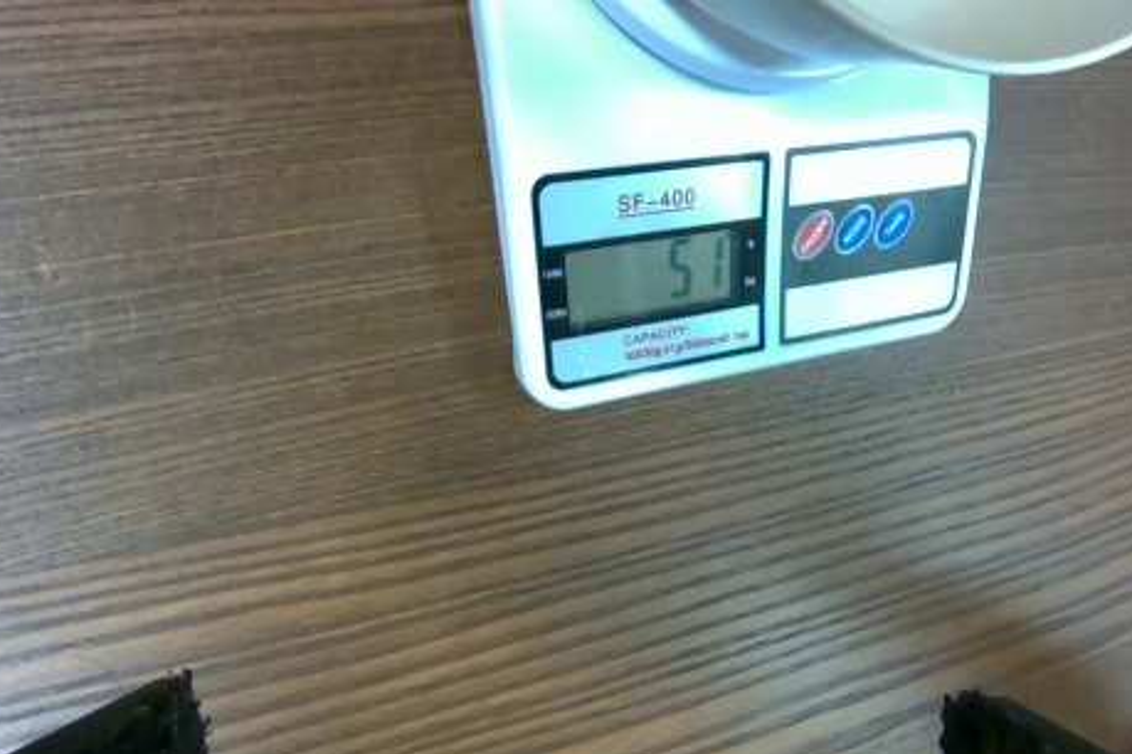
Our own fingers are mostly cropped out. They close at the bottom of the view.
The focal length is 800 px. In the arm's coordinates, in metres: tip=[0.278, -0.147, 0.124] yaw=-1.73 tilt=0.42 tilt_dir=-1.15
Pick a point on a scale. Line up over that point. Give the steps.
Scale: pixel (736, 183)
Going straight down, the gripper lands at: (413, 457)
Gap right in the image ≈ 0.084 m
Gap up in the image ≈ 0.074 m
Image right, in the arm's axes = (cos(yaw), sin(yaw)) = (cos(-1.73), sin(-1.73)) = (-0.159, -0.987)
Image up, in the arm's axes = (-sin(yaw), cos(yaw)) = (0.987, -0.159)
Move = gap right · image right + gap up · image up = 0.084 · (-0.159, -0.987) + 0.074 · (0.987, -0.159) = (0.060, -0.095) m
Goal = tip + move = (0.278, -0.147) + (0.060, -0.095) = (0.338, -0.242) m
Distance to move = √(0.060² + (-0.095)²) = 0.112 m
Lined up before the move (within 0.02 m)? 0.112 ≥ 0.02, so no
